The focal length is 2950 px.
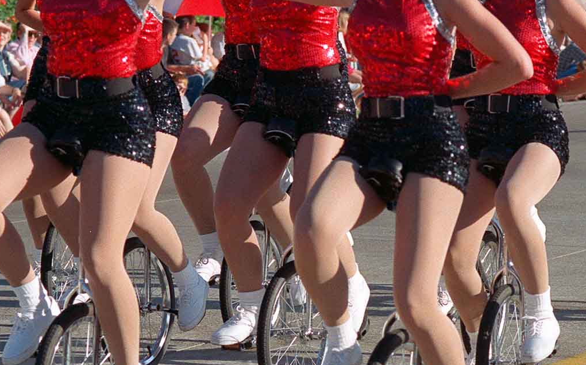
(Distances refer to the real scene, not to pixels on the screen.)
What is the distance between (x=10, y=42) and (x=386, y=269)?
1514 cm

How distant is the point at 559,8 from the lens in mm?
11976

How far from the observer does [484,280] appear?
15.5 m

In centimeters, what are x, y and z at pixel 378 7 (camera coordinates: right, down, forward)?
(30, -61, 1034)

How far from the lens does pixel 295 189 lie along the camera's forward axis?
13286 millimetres

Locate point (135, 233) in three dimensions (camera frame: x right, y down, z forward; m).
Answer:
(-0.76, 0.25, 14.24)

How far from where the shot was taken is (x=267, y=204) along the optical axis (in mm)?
14962

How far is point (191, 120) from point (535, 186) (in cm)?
410

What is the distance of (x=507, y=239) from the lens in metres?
12.0

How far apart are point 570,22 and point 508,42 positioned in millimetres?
1611

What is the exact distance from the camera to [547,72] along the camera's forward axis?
1236 centimetres

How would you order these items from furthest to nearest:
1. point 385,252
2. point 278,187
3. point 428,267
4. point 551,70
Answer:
point 385,252 → point 278,187 → point 551,70 → point 428,267

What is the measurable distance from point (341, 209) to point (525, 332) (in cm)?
217

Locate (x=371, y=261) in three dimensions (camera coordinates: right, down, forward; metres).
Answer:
(0.53, 0.53, 19.88)

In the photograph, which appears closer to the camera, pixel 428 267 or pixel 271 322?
pixel 428 267

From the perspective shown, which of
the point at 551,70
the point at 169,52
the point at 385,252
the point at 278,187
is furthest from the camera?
the point at 169,52

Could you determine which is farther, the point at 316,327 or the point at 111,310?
the point at 316,327

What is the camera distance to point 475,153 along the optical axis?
12.3 m

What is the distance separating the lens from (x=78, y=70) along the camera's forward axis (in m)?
11.2

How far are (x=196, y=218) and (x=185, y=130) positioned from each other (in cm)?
105

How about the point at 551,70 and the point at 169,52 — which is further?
the point at 169,52

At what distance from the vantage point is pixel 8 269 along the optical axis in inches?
499

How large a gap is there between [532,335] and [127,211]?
1.98 metres
